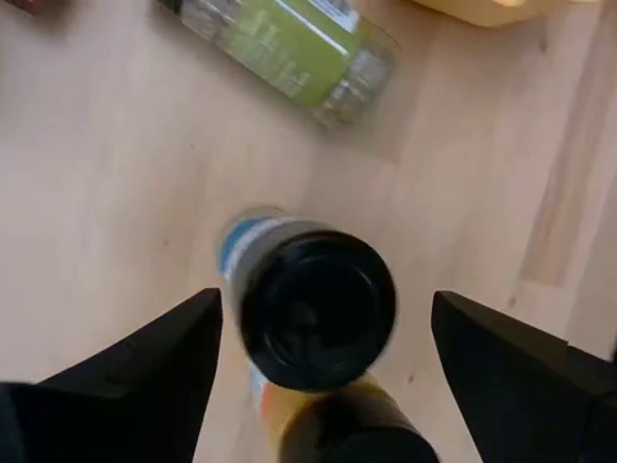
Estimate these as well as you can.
the black-lidded jar @ <320, 309> vs pixel <151, 418> depth delta:
0.050 meters.
measured distance the black-lidded jar @ <320, 309> to pixel <330, 430>:
0.033 meters.
proximity winner pixel <330, 430> vs pixel <458, 104>:
Pixel <330, 430>.
pixel <467, 165> observed depth:
0.238 meters.
distance camera to pixel <292, 57>:
0.164 meters.
depth of pixel <469, 44>:
0.229 meters.
